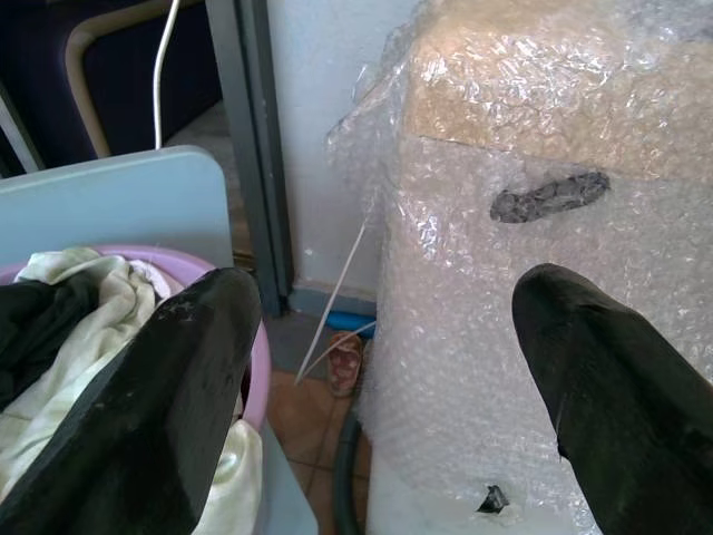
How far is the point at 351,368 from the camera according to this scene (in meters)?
1.012

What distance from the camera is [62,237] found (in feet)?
1.534

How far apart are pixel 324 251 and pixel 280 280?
13.4cm

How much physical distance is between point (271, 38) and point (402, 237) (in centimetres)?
67.3

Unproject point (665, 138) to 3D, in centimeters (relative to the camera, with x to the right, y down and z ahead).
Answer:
(13.4, -5.6, 19.8)

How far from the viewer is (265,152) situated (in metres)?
0.889

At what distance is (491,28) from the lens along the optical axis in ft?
0.682

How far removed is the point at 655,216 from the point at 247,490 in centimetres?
27.6

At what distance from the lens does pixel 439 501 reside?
37.7cm

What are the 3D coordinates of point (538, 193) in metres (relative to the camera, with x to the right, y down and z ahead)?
(0.089, -0.036, 0.225)

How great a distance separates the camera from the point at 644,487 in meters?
0.062

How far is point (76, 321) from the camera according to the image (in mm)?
387

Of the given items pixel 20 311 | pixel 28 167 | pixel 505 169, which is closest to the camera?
pixel 505 169

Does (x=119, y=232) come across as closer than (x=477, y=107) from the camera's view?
No

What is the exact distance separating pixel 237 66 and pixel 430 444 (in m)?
0.704

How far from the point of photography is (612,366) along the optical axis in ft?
0.218

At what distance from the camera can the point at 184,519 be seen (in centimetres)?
6.8

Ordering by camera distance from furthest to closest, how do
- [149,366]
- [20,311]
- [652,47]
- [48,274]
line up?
[48,274], [20,311], [652,47], [149,366]

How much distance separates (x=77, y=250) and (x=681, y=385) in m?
0.487

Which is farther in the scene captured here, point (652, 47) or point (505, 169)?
point (505, 169)

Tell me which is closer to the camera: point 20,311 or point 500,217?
point 500,217

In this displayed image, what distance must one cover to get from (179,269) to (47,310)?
114 millimetres

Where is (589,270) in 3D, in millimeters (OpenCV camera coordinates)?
(120, 2, 235)
